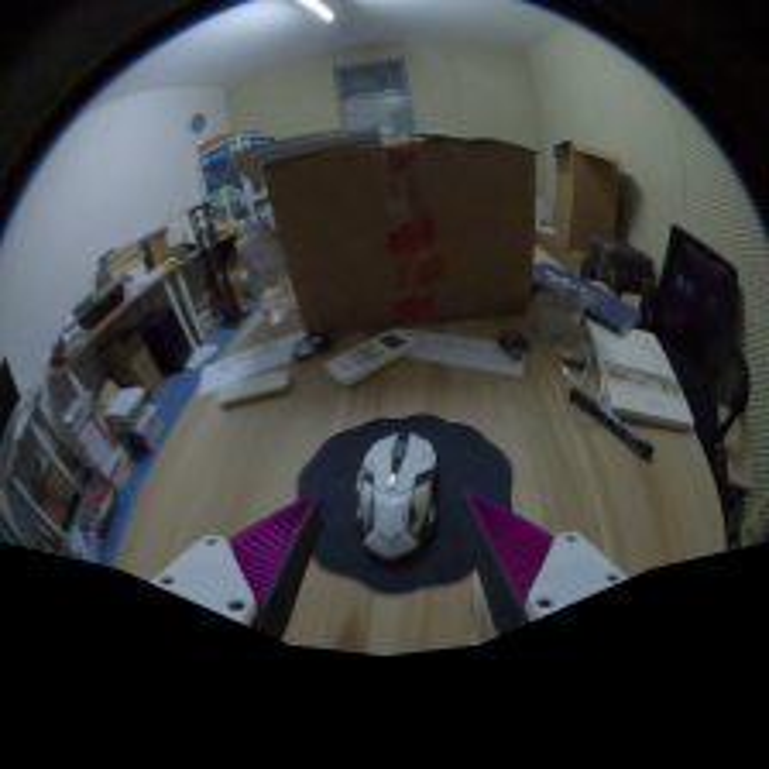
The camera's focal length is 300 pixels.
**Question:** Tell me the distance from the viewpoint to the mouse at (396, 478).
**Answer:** 24.8 cm, roughly.

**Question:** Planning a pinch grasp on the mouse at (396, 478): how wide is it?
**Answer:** Maybe 6.4 cm.

